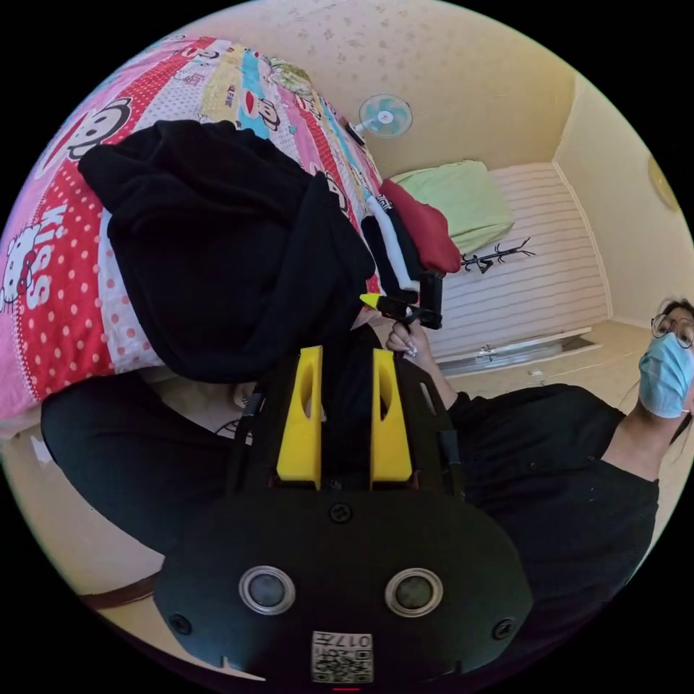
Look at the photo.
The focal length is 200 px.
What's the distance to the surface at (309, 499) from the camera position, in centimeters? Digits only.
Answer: 4.8
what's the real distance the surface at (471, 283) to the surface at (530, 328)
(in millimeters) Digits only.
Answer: 1005
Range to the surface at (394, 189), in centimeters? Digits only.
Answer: 59.0
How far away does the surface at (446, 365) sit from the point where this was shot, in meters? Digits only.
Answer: 1.974
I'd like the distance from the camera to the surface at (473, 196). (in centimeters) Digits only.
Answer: 165.5
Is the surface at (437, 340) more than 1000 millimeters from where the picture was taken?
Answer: yes
